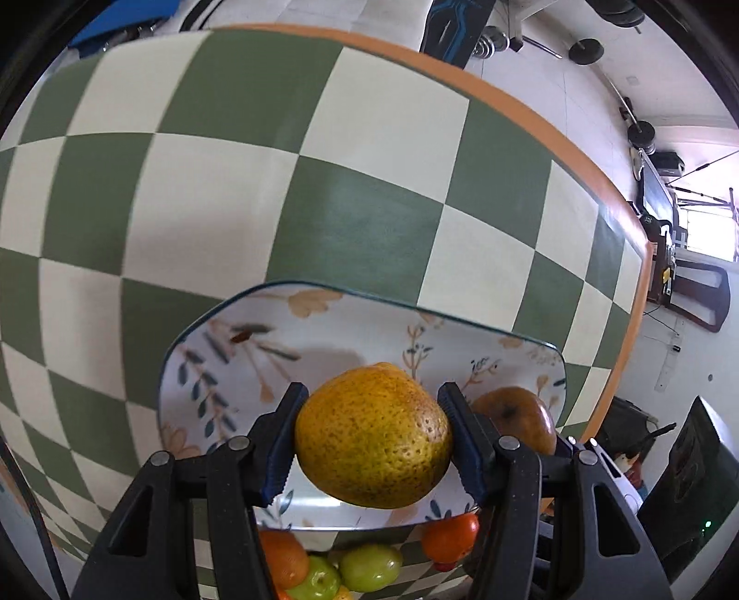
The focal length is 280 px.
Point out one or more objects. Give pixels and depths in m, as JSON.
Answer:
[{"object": "brown fruit", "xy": [515, 418], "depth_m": 0.120}, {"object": "green-and-cream checkered tablecloth", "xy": [185, 185], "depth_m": 0.101}, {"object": "yellow-green speckled citrus", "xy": [373, 436], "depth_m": 0.078}, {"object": "floral plate", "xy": [222, 365], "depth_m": 0.115}]

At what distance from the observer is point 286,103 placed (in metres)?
0.104

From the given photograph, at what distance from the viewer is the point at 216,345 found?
4.23 inches

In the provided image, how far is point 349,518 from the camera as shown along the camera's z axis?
6.10 inches

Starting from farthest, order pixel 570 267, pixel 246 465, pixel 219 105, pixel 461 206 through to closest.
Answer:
1. pixel 570 267
2. pixel 461 206
3. pixel 219 105
4. pixel 246 465

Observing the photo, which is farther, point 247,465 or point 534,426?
point 534,426

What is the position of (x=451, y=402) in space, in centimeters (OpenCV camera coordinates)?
(2.9, 3.3, 9.7)

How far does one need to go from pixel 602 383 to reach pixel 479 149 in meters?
0.317

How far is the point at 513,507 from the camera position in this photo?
0.048 metres

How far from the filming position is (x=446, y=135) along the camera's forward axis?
13.0cm

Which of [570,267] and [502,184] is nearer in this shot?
[502,184]

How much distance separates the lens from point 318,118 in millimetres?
111

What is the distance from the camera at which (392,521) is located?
0.536 ft

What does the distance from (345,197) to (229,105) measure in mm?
78

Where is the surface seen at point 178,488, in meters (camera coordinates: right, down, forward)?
(-0.057, 0.052, 0.057)

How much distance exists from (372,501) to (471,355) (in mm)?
102

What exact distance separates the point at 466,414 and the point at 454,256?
0.299ft

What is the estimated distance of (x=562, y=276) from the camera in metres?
0.183
